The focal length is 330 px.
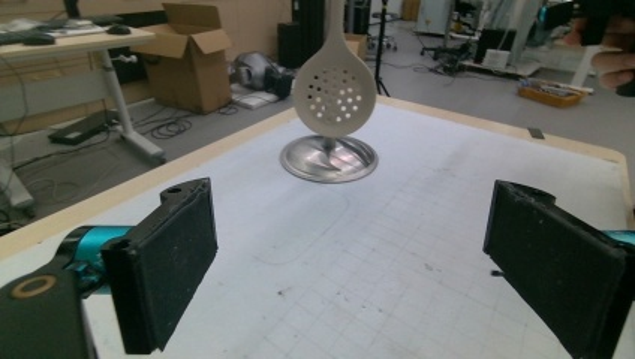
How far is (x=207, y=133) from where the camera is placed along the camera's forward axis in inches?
77.01

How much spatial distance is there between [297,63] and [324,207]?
288.4cm

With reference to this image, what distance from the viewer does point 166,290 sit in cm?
6.7

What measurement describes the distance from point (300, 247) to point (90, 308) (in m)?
0.190

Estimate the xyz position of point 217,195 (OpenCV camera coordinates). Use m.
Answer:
(-0.126, 0.022, 0.415)

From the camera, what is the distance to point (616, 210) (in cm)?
40.2

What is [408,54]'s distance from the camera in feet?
12.751

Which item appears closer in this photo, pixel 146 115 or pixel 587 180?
pixel 587 180

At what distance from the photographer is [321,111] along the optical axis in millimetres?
428

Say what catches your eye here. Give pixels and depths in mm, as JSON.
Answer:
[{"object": "spoon", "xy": [334, 90], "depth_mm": 418}]

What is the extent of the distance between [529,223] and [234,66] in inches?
105.38

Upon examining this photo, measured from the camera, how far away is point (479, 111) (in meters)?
2.400

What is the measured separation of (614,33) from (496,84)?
120.66 inches

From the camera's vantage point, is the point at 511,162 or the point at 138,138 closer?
the point at 511,162

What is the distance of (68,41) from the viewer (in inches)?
48.04

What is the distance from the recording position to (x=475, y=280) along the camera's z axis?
0.993 ft

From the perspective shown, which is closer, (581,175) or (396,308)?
(396,308)

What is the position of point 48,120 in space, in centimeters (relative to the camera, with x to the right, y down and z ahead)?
(-164.4, -35.6, 197.5)
